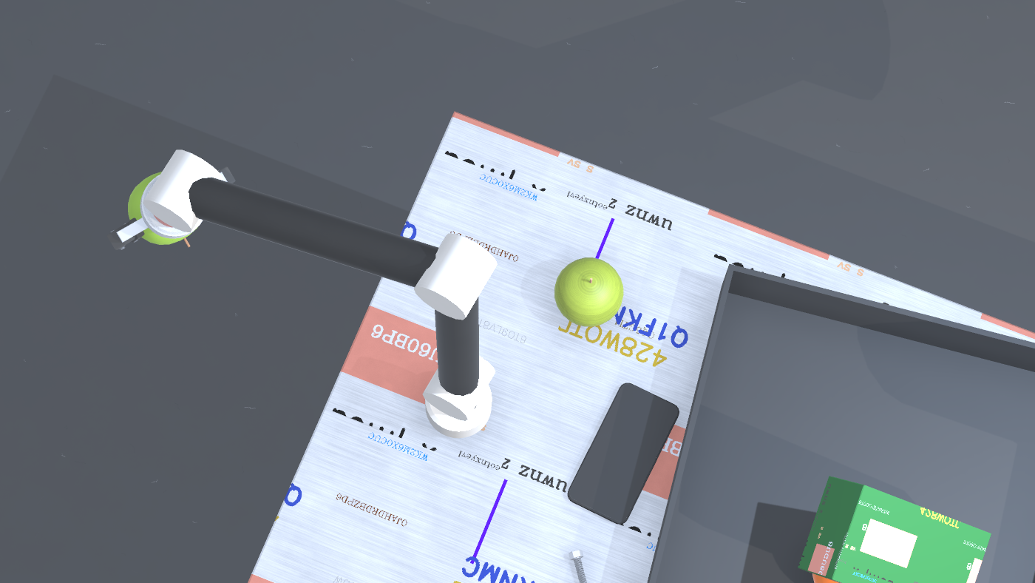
The phone at (623, 453) — depth? A rough figure will do. 9 feet
Which is nearest the camera out of the bolt at (578, 564) and pixel (97, 312)? The bolt at (578, 564)
Give me the depth of the box at (888, 540). A rough figure will do. 8 feet
Please report the distance between the lens and pixel (12, 239). A rough figure will do. 11 feet
